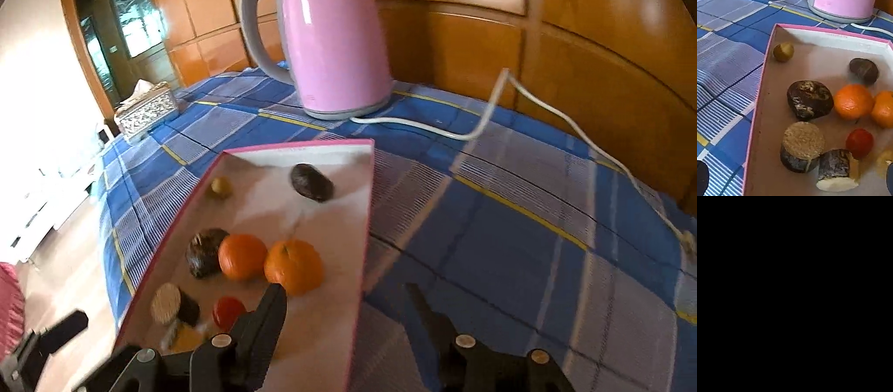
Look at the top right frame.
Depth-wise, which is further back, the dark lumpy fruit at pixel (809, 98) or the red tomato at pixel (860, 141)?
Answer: The dark lumpy fruit sits farther back.
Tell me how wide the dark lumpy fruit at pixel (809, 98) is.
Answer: 4.4 cm wide.
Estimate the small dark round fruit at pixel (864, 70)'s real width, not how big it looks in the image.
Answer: Close to 4.1 cm.
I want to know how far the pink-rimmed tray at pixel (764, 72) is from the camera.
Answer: Close to 22.4 cm.
